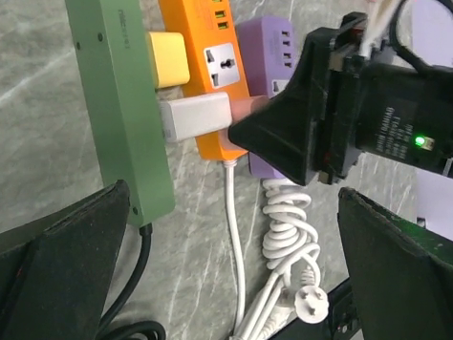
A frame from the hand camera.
**Question:** If this camera image were flipped horizontally twice, which side of the white plug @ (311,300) would the yellow adapter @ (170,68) be on: right or left?
**Answer:** Left

**Question:** From the wrist camera's view, if the gripper slides left, is it moving toward or away from the yellow adapter?
**Answer:** Toward

**Question:** To tap the white plug on the edge farthest from the gripper, which edge should the gripper aim for, right or left as seen by the camera?
**Answer:** Right

